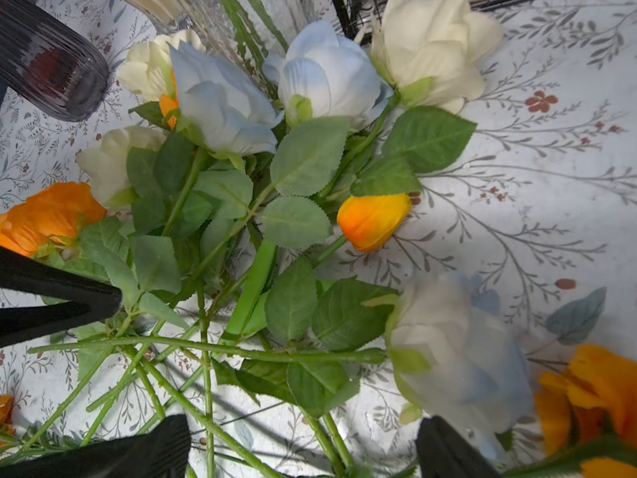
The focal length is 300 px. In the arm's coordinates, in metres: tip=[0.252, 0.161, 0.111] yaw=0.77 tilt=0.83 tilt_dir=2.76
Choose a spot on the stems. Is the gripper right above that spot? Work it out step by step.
Stems: pixel (242, 352)
Spot straight below the gripper: (375, 392)
Gap right in the picture ≈ -0.075 m
Gap up in the picture ≈ 0.021 m
Picture right, in the arm's axes = (cos(yaw), sin(yaw)) = (cos(0.77), sin(0.77)) = (0.718, 0.696)
Picture up, in the arm's axes = (-sin(yaw), cos(yaw)) = (-0.696, 0.718)
Move = gap right × picture right + gap up × picture up = -0.075 × (0.718, 0.696) + 0.021 × (-0.696, 0.718) = (-0.068, -0.037) m
Target = tip + move = (0.252, 0.161) + (-0.068, -0.037) = (0.184, 0.124) m
Distance to move = √((-0.068)² + (-0.037)²) = 0.077 m
Lined up (within 0.02 m)? 0.077 ≥ 0.02, so no
